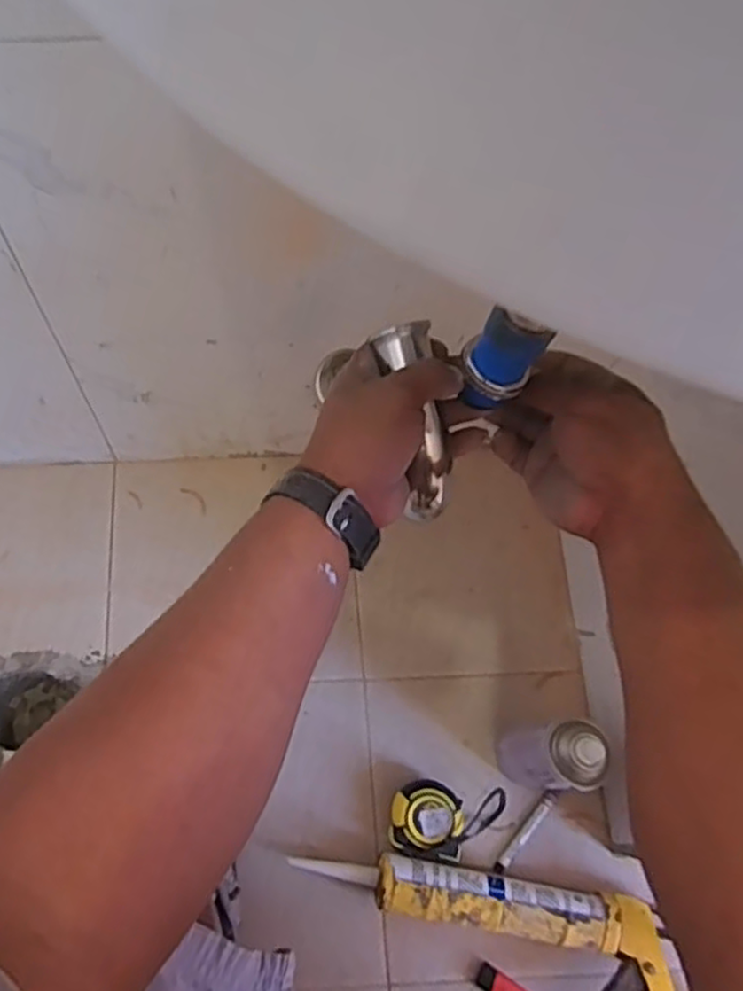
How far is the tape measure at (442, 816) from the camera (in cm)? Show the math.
Edges: (389, 810), (504, 809)
Physical size: about 12.1 cm
Size in pixels = sqrt((504 - 389)^2 + (810 - 809)^2) = 115 px
Focal length: about 710 px
Depth = focal length * physical size / size in pixels = 710 * 12.1 / 115 = 74.7 cm
